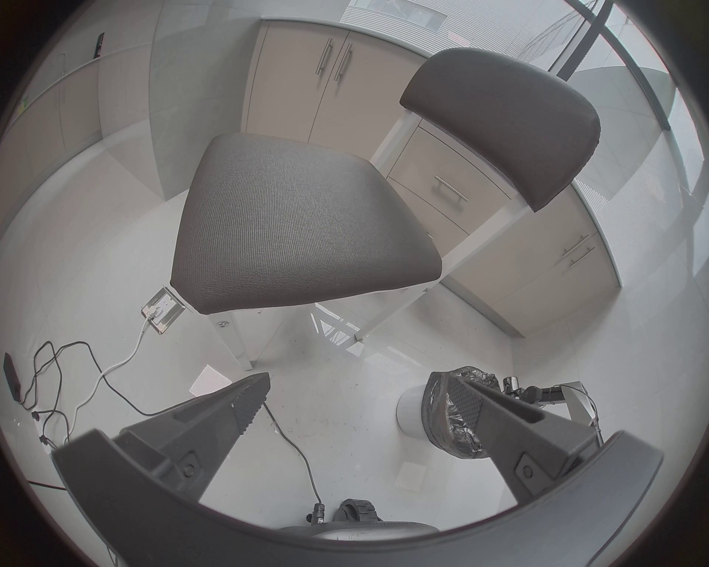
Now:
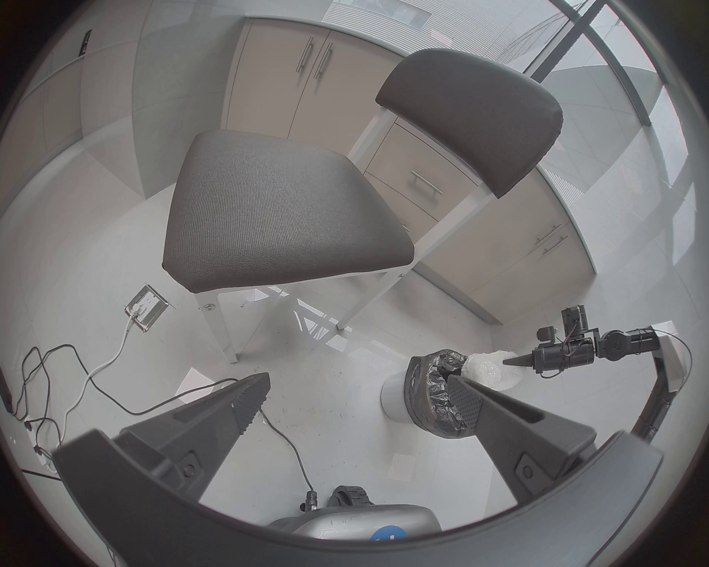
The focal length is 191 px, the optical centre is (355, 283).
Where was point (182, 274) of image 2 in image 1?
[191, 295]
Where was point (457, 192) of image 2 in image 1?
[483, 199]
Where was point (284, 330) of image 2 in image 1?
[301, 339]
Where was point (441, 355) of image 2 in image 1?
[462, 373]
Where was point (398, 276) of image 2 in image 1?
[424, 290]
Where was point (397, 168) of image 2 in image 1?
[421, 173]
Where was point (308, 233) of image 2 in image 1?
[330, 249]
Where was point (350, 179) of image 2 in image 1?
[374, 187]
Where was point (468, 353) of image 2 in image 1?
[490, 369]
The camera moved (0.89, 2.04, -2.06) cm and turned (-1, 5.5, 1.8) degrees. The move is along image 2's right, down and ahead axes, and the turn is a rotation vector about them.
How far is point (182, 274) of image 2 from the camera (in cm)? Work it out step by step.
In image 1: (191, 295)
Lens distortion: too large to triangulate
Depth ≈ 13.7 cm
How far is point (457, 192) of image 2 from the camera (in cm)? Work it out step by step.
In image 1: (483, 199)
Lens distortion: too large to triangulate
Depth ≈ 66.4 cm
